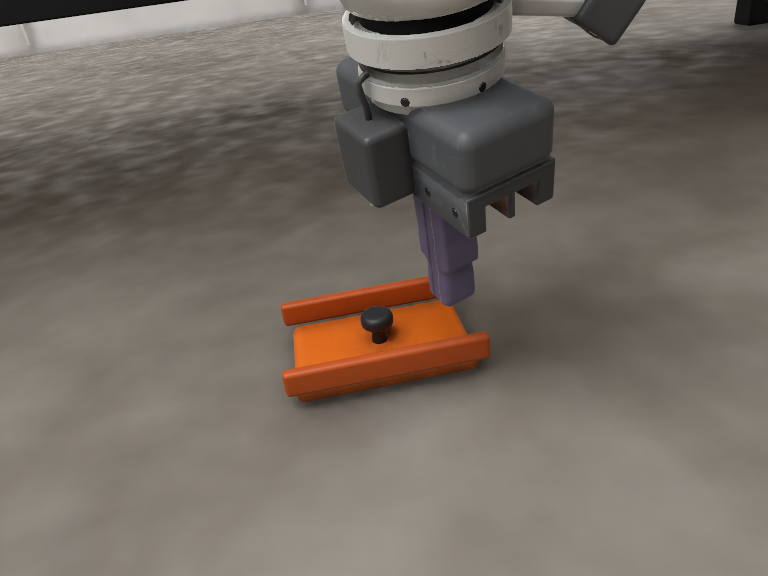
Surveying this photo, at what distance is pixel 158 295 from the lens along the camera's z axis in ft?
1.739

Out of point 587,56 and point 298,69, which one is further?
point 298,69

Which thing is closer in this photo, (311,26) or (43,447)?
(43,447)

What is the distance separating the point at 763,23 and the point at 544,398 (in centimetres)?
133.9

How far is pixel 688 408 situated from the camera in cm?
33.5

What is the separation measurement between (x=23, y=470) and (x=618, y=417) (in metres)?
0.350

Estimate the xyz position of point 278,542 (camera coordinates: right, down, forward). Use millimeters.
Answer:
(-51, 124, 290)

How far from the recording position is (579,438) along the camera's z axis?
1.066 ft

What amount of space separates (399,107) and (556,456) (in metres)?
0.197

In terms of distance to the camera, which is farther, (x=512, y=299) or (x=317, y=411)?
(x=512, y=299)

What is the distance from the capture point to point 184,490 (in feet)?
1.072

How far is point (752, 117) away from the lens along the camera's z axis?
0.758m

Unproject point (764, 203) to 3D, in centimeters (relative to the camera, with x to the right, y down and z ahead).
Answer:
(34.7, -7.7, 54.4)

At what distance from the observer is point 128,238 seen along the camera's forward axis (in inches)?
25.82

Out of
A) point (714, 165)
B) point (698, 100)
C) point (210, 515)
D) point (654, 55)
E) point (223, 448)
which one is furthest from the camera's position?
point (654, 55)

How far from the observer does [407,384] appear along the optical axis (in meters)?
0.382

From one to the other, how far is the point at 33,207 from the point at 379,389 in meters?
0.642

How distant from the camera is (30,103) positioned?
1.549 metres

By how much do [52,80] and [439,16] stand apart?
2.069m

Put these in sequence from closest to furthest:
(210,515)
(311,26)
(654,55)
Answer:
(210,515) → (654,55) → (311,26)

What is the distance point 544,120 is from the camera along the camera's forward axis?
235 millimetres

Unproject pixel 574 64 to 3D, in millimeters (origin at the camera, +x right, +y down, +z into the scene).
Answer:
(372, -436, 1162)

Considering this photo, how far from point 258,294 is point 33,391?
17.9 cm
